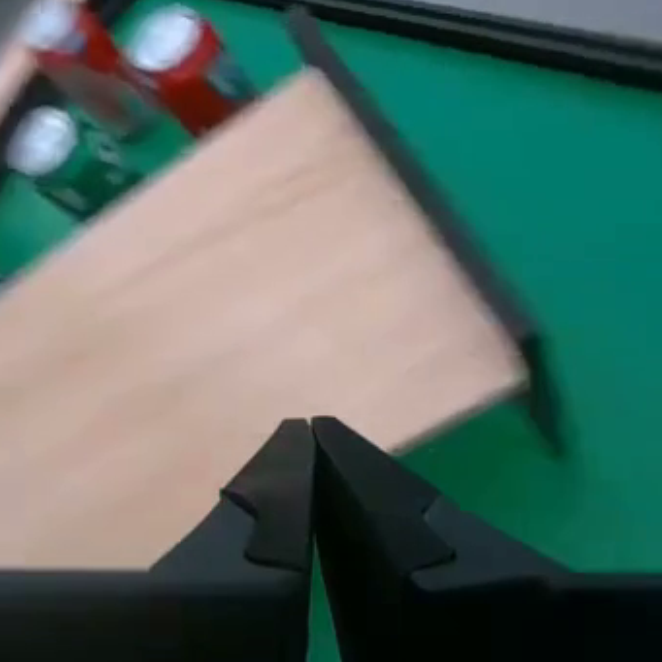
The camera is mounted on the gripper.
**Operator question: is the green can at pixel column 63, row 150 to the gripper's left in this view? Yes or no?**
Yes

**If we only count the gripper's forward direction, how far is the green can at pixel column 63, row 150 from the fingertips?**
I'd say 36.5 cm.

